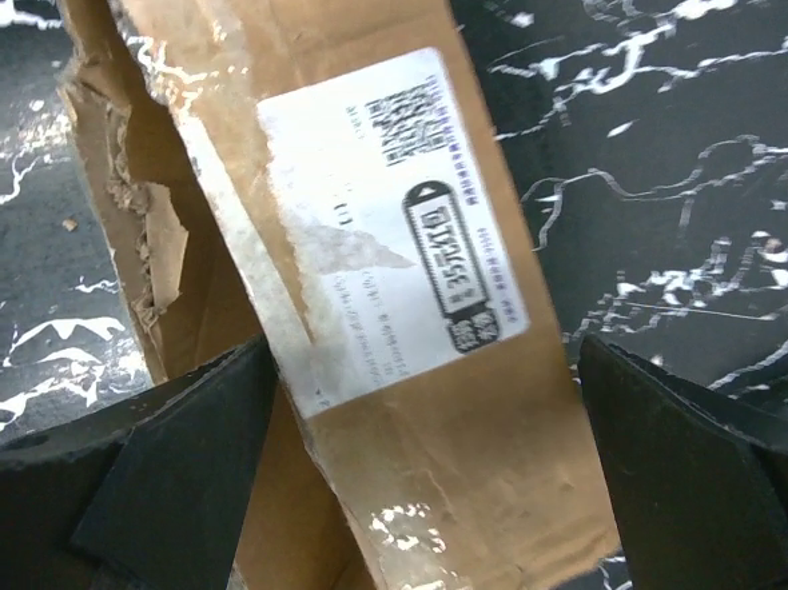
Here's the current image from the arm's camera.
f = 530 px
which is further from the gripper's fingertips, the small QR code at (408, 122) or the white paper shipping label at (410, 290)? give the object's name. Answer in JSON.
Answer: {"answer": "small QR code"}
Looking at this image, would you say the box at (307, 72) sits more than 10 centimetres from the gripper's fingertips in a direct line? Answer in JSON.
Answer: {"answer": false}
